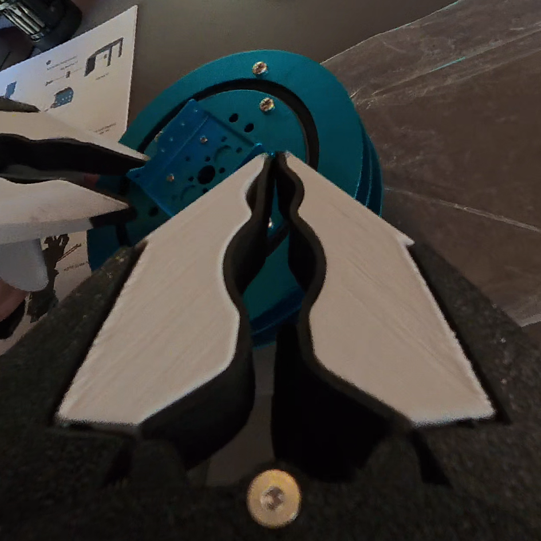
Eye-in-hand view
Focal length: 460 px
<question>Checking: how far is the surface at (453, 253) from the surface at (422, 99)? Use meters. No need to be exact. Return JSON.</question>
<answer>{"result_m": 0.08}</answer>
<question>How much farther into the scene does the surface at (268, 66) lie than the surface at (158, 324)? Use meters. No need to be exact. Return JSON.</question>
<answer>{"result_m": 0.10}</answer>
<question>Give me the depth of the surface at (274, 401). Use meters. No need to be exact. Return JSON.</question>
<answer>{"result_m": 0.21}</answer>
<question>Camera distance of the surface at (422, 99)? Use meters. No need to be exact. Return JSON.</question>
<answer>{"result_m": 0.23}</answer>
